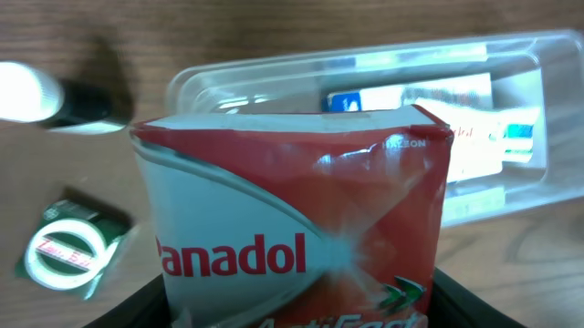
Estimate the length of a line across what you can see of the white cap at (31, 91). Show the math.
Physical size ≈ 3.0 cm
Edge pixels: (31, 67), (31, 121)
Size in pixels = 121 − 67 = 54 px
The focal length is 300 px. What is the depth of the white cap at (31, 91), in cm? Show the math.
Depth = focal length × physical size ÷ size in pixels = 300 × 3.0 ÷ 54 = 16.7 cm
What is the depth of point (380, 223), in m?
0.063
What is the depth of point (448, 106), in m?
0.259
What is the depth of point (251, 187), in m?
0.060
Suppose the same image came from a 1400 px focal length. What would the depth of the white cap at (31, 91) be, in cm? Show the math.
Depth = focal length × physical size ÷ size in pixels = 1400 × 3.0 ÷ 54 = 77.8 cm
